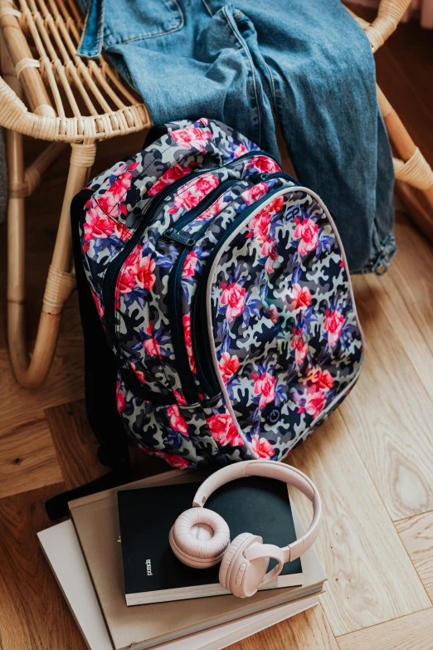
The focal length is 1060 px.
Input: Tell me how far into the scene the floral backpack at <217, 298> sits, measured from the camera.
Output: 3.8 ft
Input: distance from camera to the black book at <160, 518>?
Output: 3.9 ft
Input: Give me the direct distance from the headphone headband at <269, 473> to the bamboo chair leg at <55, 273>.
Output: 1.2 ft
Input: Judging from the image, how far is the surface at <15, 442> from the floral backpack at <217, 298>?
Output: 1.2 ft
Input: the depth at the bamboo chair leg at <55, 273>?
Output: 4.2 ft
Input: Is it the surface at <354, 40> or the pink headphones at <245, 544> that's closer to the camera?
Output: the pink headphones at <245, 544>
